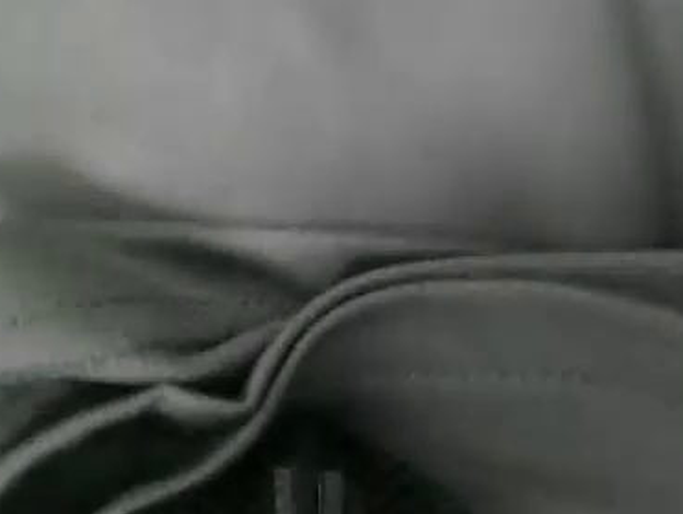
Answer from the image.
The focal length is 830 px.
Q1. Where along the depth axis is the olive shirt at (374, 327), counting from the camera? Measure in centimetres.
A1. Approx. 11.9 centimetres.

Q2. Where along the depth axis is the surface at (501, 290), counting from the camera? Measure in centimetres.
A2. Approx. 11.2 centimetres.

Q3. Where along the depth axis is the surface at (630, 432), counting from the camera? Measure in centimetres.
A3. Approx. 12.0 centimetres.

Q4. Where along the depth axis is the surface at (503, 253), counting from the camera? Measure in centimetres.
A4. Approx. 11.2 centimetres.

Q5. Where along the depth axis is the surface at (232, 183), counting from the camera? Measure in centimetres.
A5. Approx. 11.6 centimetres.

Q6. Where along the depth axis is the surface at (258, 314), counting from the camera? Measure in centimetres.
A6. Approx. 12.0 centimetres.

